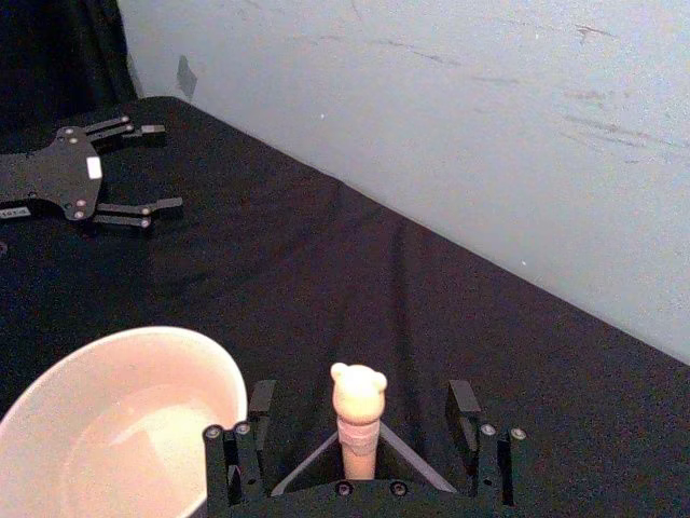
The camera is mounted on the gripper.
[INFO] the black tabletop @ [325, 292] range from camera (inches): 15.8
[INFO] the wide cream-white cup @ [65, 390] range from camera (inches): 10.1
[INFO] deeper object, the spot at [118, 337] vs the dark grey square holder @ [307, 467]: spot at [118, 337]
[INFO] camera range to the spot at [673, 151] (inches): 11.5
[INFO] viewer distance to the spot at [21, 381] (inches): 12.8
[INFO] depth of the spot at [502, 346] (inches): 14.0
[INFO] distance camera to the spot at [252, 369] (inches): 13.3
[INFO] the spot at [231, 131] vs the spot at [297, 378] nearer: spot at [297, 378]
